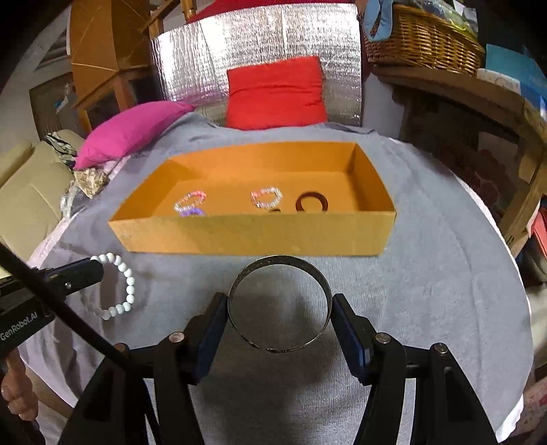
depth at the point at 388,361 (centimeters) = 6.1
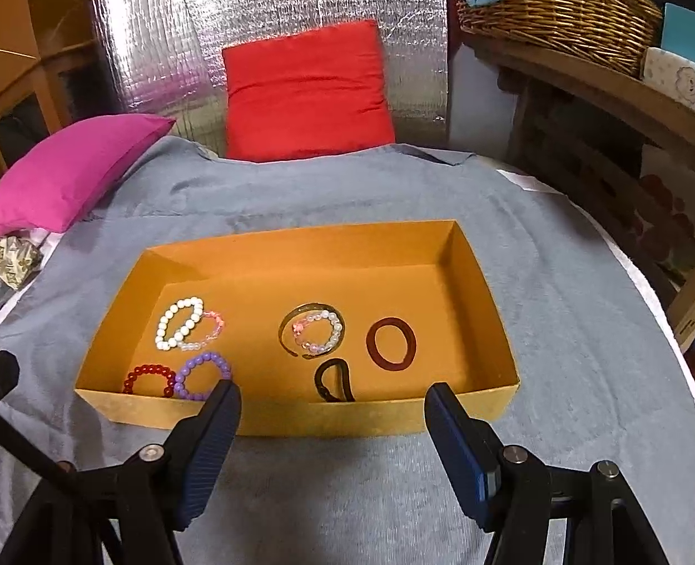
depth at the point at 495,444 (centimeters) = 7.8
